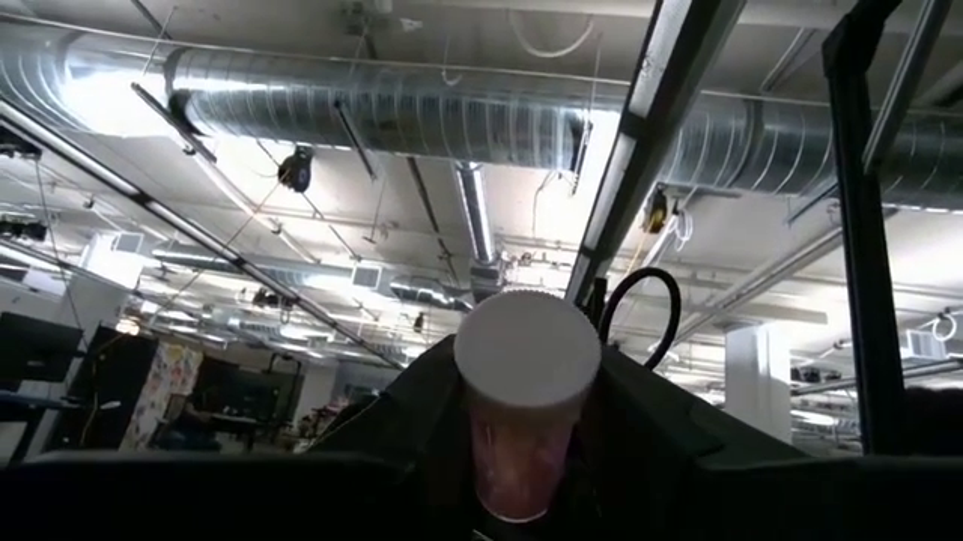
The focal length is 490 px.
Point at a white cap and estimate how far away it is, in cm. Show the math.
Pixel: (527, 340)
Edge pixels: (460, 328), (595, 372)
Span in the image = √((595 - 460)² + (372 - 328)²) = 142 px
Physical span ≈ 2.5 cm
Depth = focal length · physical span / span in the image = 490 · 2.5 / 142 = 8.6 cm
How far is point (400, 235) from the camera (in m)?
4.49
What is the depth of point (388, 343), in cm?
562.8
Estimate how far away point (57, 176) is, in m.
4.05
